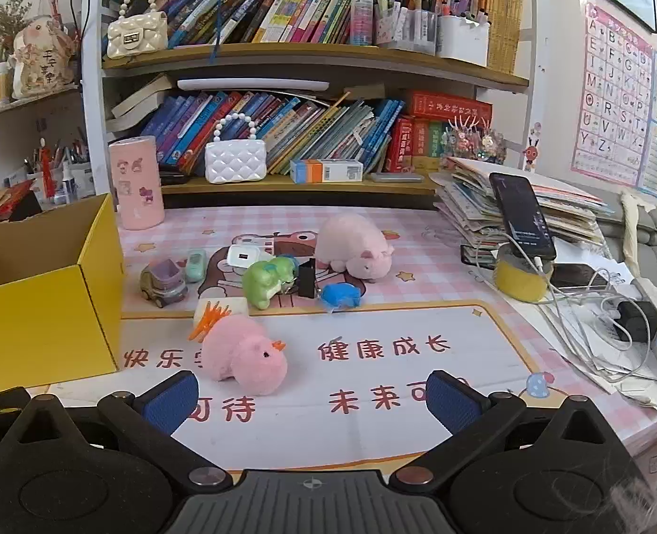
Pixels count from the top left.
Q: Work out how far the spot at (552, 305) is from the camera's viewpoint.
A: 42.1 centimeters
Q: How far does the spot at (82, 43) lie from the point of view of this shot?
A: 46.7 centimeters
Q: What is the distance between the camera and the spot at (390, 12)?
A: 54.4 centimeters
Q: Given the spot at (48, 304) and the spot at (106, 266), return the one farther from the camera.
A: The spot at (106, 266)
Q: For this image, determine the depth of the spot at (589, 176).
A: 105.1 centimeters
